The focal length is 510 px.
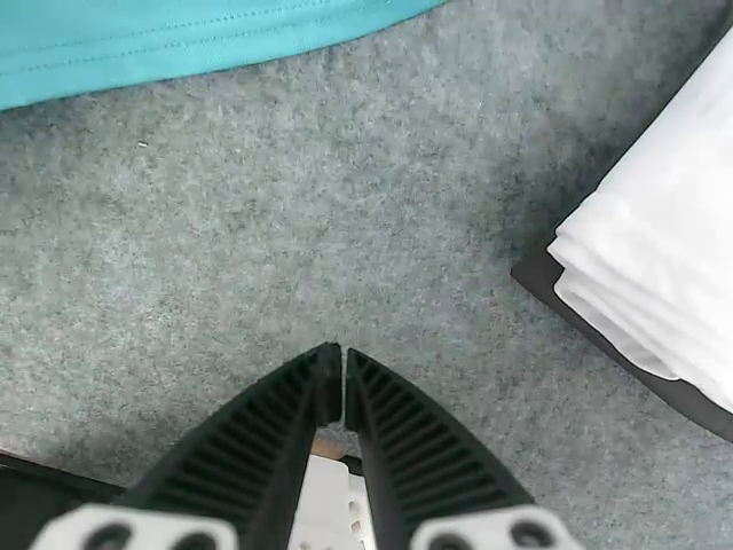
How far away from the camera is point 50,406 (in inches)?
9.38

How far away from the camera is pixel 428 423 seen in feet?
0.339

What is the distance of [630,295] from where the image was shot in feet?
0.615

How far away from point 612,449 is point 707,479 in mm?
56

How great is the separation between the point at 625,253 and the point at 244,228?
0.495 ft

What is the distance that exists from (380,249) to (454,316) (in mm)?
46

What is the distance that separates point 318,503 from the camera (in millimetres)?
194

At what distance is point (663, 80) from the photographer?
0.705 ft

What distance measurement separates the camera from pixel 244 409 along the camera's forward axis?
4.05 inches

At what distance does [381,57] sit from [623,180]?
0.104 m

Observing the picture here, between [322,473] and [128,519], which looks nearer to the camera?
[128,519]

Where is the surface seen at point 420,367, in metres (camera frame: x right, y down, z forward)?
(0.020, 0.043, 0.241)

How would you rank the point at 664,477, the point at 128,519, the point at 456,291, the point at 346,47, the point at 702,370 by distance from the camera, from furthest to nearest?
the point at 664,477 > the point at 456,291 > the point at 346,47 > the point at 702,370 > the point at 128,519

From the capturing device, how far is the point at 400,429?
0.337ft

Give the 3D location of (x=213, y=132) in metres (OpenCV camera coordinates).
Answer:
(-0.067, -0.059, 0.213)

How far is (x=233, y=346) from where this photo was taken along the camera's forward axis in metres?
0.235

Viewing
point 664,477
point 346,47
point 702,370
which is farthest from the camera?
point 664,477

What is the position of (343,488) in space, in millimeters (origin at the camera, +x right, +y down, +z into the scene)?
(-14, 86, 209)

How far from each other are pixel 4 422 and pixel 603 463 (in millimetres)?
287

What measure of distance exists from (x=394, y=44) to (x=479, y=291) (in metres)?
0.111

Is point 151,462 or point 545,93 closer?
point 545,93

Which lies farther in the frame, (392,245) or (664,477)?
(664,477)

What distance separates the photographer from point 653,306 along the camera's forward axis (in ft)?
0.610
